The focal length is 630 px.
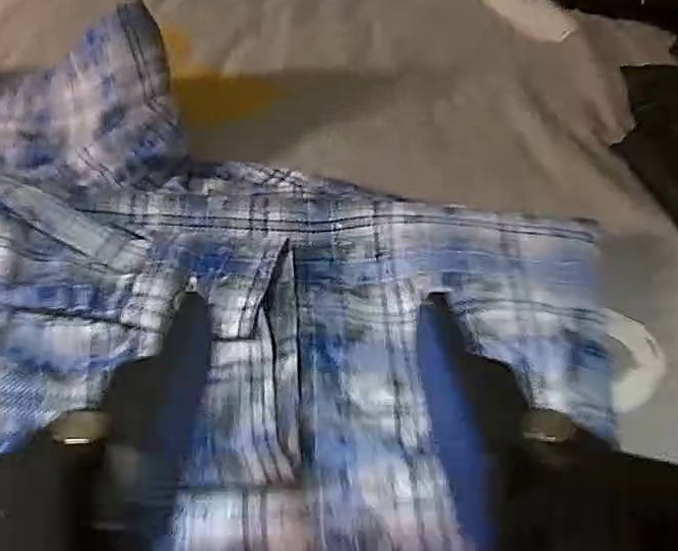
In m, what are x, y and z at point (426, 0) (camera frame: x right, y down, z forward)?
(0.073, -0.220, 0.467)

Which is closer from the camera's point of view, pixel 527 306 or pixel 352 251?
pixel 527 306

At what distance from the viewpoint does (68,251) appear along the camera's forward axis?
0.767 feet

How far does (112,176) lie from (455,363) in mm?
226

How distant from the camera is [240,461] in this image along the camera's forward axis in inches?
7.83

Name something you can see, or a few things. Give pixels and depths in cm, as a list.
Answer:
- shirt (15, 276): 22.1 cm

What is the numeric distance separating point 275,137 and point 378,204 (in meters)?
0.09

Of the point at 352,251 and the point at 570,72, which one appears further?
the point at 570,72

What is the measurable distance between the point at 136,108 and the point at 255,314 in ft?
0.42

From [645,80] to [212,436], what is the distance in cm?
32.6

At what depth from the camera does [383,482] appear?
7.48 inches

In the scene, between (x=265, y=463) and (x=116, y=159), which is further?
(x=116, y=159)

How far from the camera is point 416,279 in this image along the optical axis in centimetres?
24.8

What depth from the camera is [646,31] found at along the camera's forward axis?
0.48 meters

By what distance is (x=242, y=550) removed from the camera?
0.18 meters

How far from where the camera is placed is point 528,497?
2.90 inches

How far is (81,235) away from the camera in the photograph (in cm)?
24.0

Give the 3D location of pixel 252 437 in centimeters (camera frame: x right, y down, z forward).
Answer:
(-2.8, 5.5, 20.4)
